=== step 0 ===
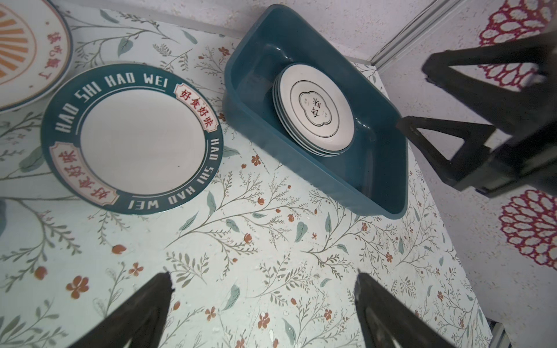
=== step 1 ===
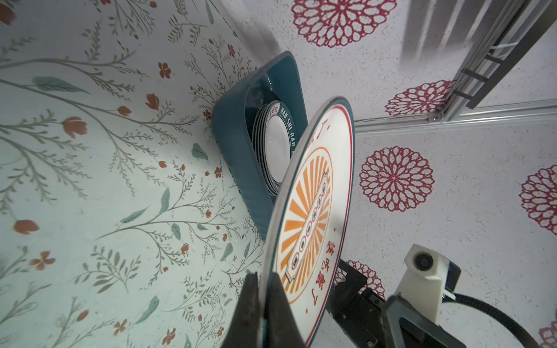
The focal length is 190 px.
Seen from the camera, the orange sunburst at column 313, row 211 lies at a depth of 15.4 cm.
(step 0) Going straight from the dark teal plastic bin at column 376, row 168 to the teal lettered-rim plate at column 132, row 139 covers 43.6 cm.
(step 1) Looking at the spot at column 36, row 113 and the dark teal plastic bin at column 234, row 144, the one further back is the dark teal plastic bin at column 234, row 144.
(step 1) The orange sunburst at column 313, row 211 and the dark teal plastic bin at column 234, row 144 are 15.0 cm apart.
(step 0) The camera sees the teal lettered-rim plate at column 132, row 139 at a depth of 23.6 cm.
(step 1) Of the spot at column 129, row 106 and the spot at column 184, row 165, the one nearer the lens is the spot at column 129, row 106.
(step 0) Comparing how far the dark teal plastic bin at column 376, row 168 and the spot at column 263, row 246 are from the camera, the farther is the dark teal plastic bin at column 376, row 168.
